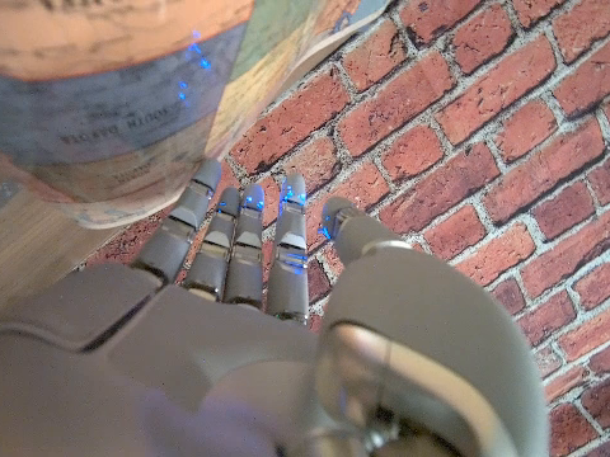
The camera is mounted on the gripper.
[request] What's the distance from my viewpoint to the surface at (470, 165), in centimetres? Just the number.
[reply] 46.0
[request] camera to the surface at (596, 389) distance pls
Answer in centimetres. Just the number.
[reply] 55.6
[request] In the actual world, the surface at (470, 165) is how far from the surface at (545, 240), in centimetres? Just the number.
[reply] 16.9
